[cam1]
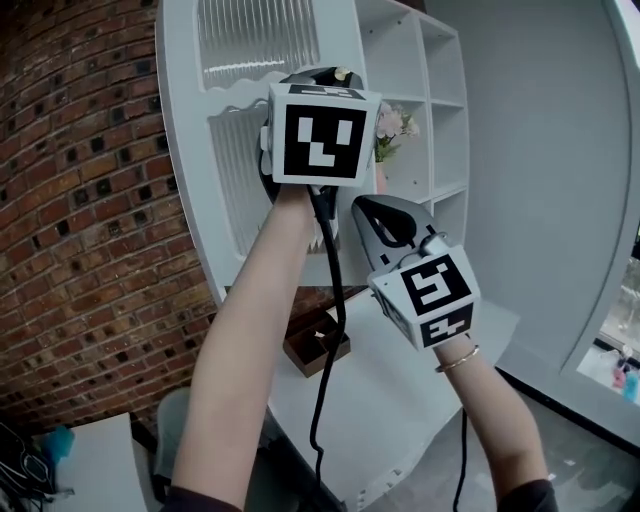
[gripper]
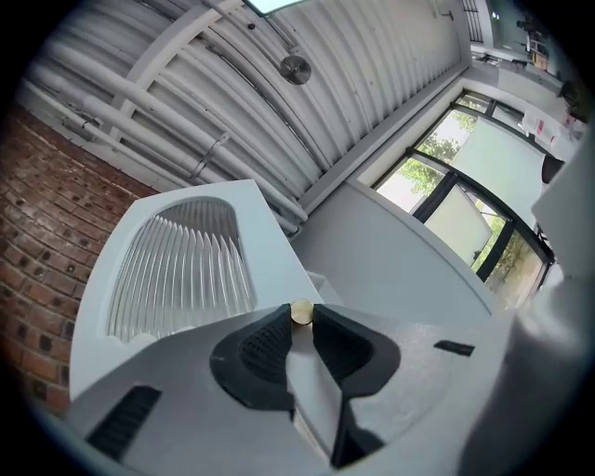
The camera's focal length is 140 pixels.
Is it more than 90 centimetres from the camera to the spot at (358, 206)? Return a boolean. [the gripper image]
true
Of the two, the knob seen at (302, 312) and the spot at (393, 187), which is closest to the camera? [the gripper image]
the knob seen at (302, 312)
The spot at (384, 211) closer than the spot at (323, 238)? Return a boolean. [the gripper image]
true
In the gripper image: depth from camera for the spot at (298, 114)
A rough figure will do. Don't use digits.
one hundred four centimetres
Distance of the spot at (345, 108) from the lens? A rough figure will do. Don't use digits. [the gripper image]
one hundred thirteen centimetres
